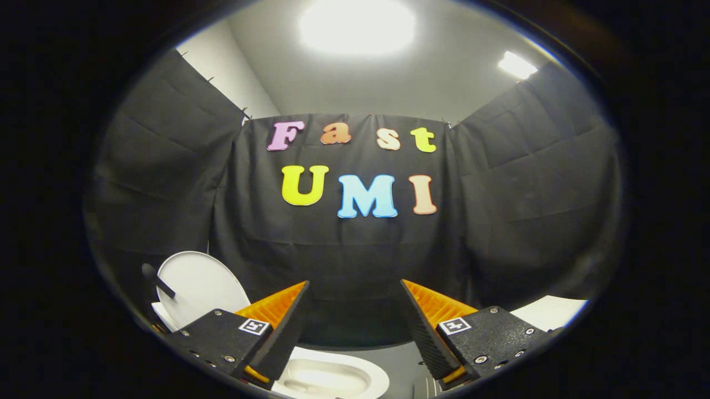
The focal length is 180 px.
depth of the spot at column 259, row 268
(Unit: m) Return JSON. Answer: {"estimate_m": 0.960}
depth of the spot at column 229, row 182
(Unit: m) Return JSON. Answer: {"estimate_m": 1.091}
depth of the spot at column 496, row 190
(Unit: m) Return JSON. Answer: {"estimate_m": 0.853}
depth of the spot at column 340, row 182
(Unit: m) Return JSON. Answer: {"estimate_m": 1.200}
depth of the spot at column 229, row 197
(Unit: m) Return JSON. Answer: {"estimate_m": 1.059}
